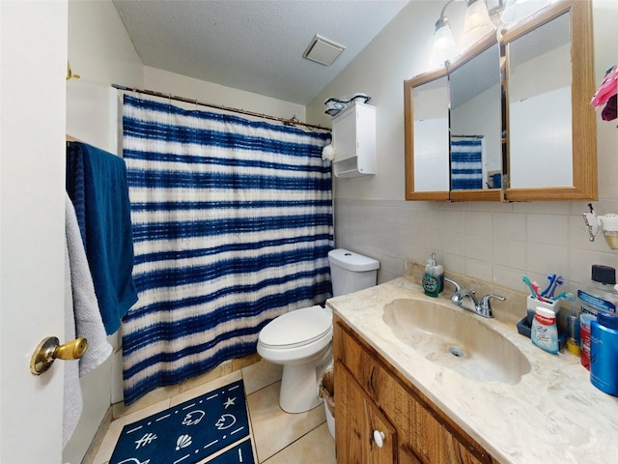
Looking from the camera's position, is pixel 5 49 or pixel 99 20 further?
pixel 99 20

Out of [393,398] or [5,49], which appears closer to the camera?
[5,49]

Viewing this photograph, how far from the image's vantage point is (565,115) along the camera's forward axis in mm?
661

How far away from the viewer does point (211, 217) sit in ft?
4.91

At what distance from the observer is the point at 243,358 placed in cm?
170

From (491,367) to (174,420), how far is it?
1.61m

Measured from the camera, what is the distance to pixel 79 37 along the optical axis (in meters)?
0.92

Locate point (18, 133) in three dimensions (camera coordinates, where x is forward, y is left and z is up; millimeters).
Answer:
(350, 460, 155)

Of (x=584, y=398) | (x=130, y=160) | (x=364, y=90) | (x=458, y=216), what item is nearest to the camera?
(x=584, y=398)

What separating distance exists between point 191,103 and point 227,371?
1934mm

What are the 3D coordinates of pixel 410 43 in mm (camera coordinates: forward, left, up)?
(1195, -552, 1018)

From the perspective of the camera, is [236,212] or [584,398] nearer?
[584,398]

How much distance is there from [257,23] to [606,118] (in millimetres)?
1584

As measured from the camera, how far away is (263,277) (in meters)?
1.73

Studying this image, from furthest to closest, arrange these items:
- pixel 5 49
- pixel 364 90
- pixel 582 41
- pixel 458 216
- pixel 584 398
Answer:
pixel 364 90
pixel 458 216
pixel 582 41
pixel 584 398
pixel 5 49

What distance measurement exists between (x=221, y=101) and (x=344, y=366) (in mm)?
2133

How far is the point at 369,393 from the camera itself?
0.75m

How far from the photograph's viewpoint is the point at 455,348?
0.86 meters

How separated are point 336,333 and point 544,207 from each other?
2.88 feet

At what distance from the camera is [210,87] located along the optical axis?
6.07 ft

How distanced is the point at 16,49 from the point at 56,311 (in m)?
0.46

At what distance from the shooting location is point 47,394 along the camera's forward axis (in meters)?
0.41

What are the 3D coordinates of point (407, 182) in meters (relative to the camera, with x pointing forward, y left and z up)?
(1.13, -0.50, 0.25)
